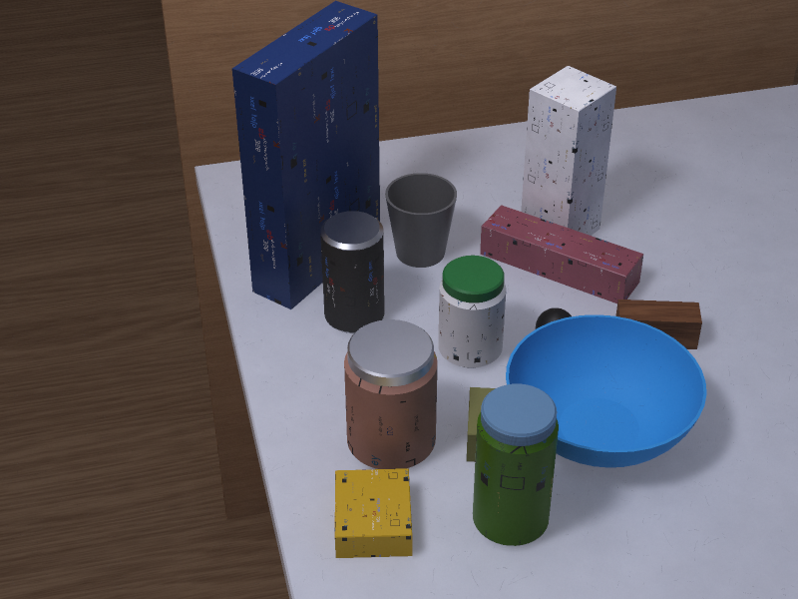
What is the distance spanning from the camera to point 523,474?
1168 mm

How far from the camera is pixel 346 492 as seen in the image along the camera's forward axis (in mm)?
1247

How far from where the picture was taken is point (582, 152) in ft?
4.88

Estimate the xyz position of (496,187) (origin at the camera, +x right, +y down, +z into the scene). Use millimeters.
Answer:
(121, -139, 1673)

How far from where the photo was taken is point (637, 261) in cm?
149.2

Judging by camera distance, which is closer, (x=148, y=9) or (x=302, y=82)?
(x=302, y=82)

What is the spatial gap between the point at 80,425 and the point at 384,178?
102.9 cm

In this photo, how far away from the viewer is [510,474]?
1.17m

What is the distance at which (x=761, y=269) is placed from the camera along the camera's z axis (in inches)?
60.94

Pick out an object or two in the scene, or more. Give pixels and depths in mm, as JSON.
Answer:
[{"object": "can", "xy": [352, 270], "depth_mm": 1401}]

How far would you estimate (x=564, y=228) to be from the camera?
153.8 centimetres

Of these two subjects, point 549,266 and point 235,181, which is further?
point 235,181

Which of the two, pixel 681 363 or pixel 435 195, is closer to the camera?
pixel 681 363

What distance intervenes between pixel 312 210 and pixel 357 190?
0.278 feet

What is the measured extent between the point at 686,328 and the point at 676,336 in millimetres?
15

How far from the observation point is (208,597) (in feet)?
7.10

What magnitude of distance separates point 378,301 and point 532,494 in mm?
339

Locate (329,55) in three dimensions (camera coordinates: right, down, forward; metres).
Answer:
(-0.070, -0.248, 1.369)
